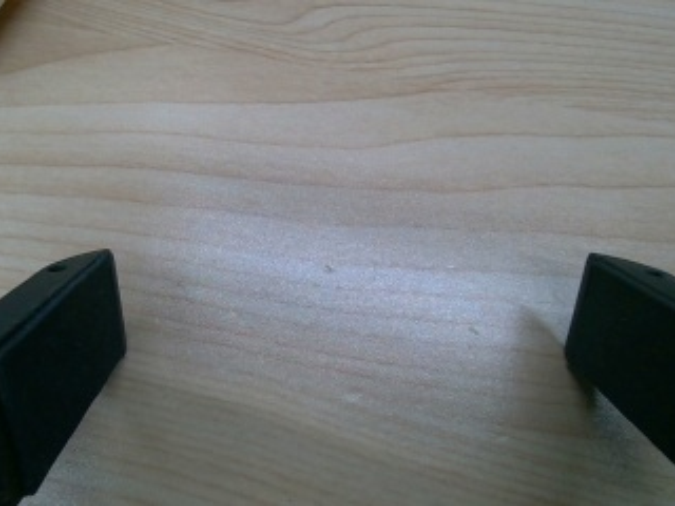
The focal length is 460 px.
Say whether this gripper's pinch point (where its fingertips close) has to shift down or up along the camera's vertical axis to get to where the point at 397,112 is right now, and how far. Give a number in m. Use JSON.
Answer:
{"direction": "up", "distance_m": 0.047}

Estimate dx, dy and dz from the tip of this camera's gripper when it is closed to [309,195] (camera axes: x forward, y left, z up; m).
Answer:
(0.002, 0.008, 0.023)

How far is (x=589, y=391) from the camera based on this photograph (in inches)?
3.94

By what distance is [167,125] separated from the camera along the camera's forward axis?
12.0 centimetres

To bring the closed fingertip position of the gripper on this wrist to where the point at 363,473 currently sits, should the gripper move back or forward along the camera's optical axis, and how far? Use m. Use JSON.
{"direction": "back", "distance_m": 0.023}

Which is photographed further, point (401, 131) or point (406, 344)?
point (401, 131)

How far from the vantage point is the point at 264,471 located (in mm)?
88

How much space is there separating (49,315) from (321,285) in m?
0.057

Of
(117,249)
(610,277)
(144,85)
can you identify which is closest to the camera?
(610,277)

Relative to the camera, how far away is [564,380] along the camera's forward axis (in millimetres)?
101

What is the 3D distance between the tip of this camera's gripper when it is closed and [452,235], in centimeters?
3.0

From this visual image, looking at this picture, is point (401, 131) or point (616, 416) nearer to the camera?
point (616, 416)

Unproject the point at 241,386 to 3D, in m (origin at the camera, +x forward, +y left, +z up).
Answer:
(0.094, 0.020, -0.028)

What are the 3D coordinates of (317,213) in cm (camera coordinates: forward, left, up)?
(11.3, 0.5, 1.0)

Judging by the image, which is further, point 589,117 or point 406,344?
point 589,117

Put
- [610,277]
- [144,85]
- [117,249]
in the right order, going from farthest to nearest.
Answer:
[144,85], [117,249], [610,277]

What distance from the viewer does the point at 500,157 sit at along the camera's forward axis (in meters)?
0.124

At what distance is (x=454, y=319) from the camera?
104 millimetres

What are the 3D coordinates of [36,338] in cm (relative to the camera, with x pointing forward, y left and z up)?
(6.0, 4.1, -1.2)

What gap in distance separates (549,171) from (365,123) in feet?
0.163

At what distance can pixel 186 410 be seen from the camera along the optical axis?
91 millimetres

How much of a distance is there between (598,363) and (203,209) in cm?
8.8

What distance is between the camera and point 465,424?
0.095 metres

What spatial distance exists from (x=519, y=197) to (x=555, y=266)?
0.065 ft

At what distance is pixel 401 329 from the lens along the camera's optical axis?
0.102 metres

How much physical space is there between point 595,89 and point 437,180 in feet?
0.196

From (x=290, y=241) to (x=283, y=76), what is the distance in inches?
2.06
